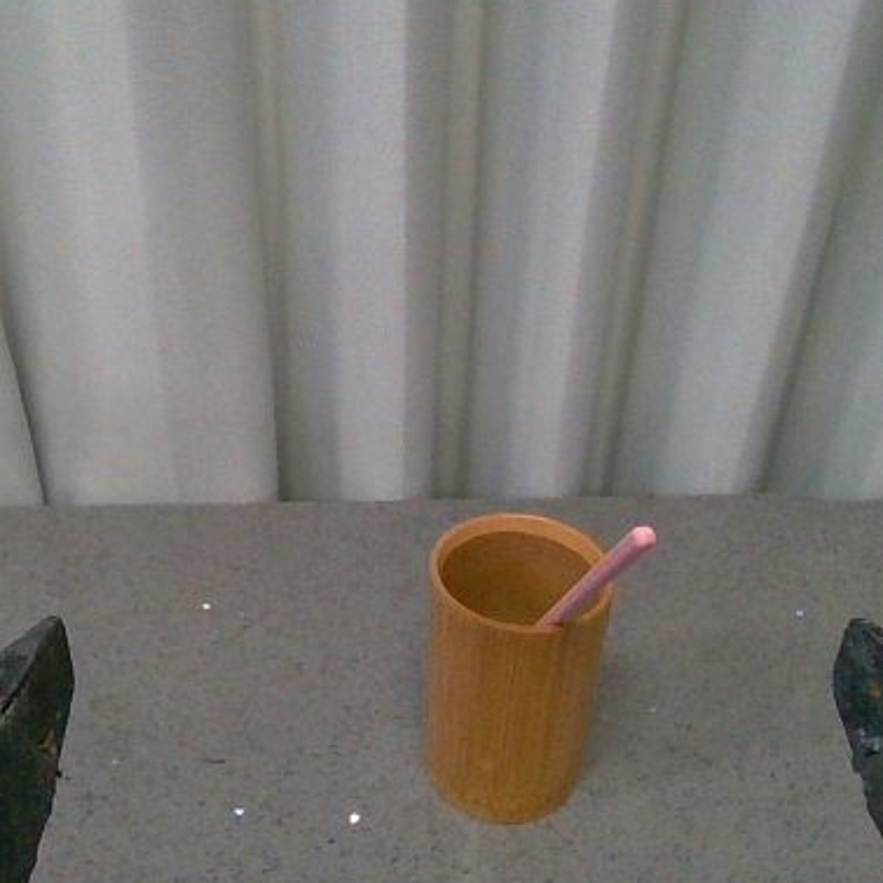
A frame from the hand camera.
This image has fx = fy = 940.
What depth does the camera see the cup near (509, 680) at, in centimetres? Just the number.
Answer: 39.7
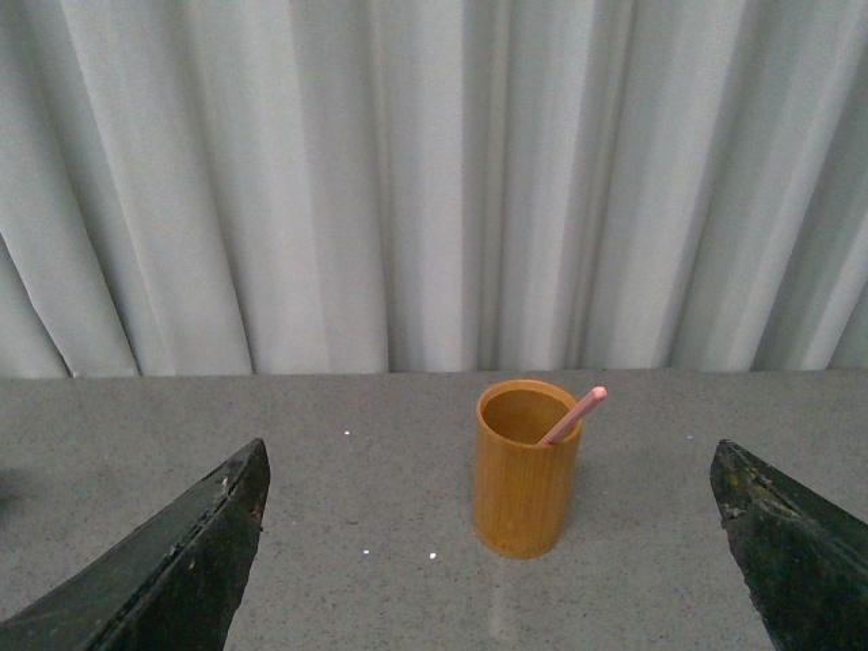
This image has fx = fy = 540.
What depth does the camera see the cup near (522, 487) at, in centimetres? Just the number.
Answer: 40.4
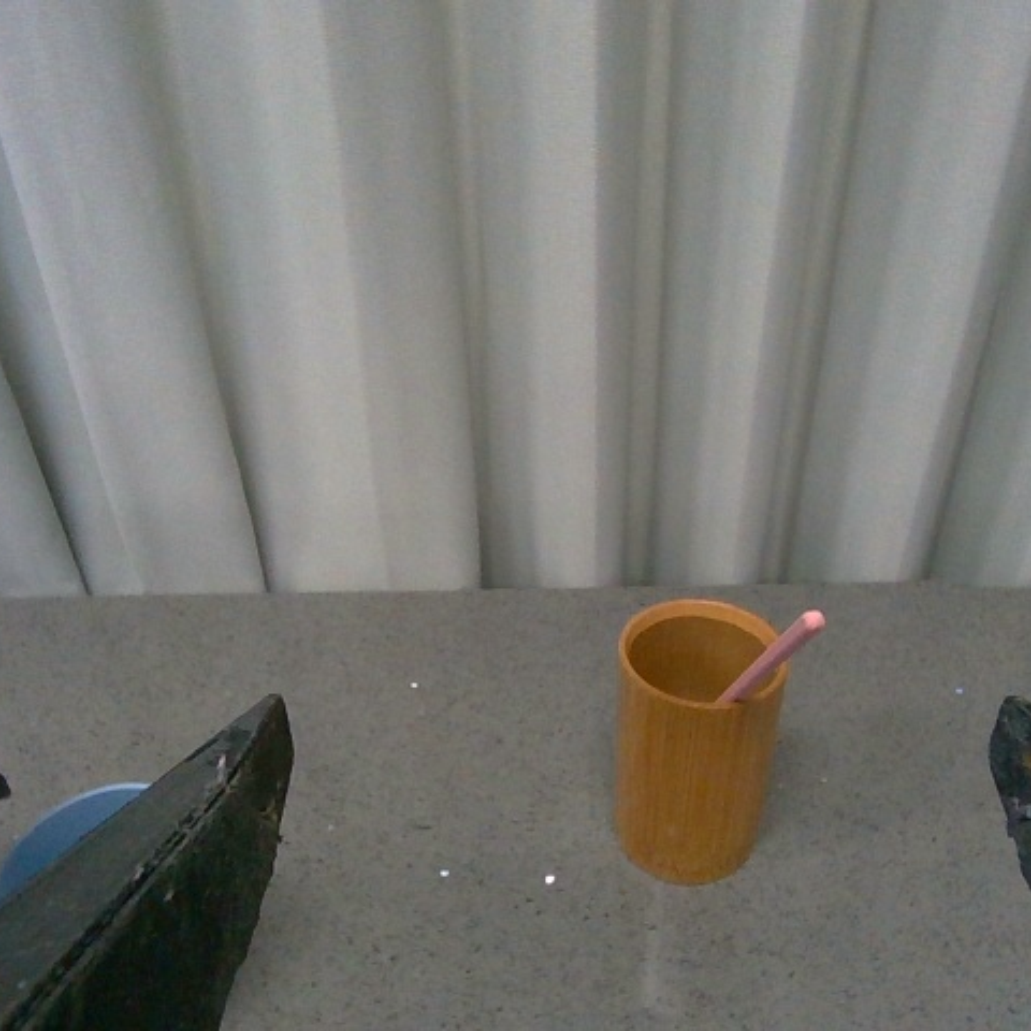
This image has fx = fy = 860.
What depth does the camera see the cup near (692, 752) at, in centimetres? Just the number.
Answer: 39.8
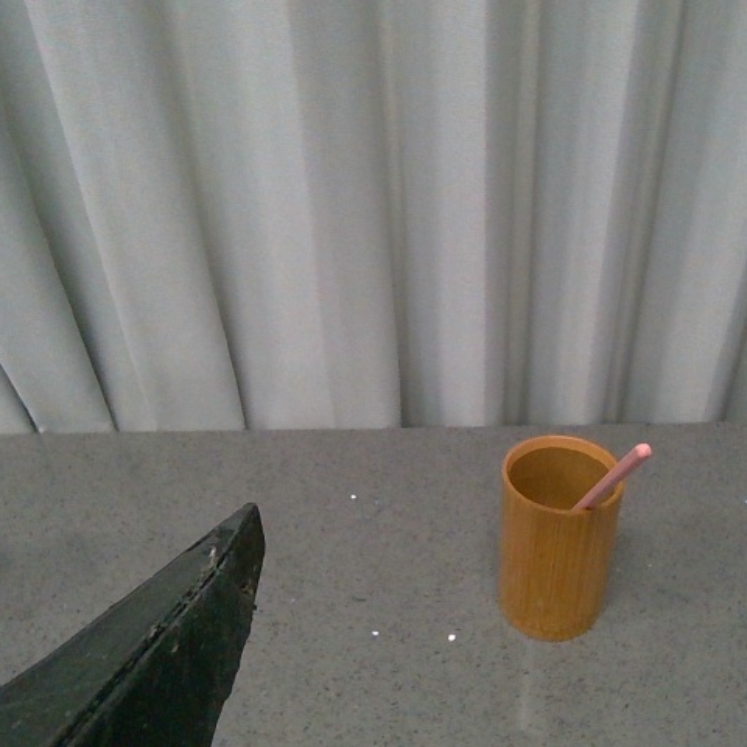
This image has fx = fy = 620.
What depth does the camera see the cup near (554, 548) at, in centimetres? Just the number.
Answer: 39.9
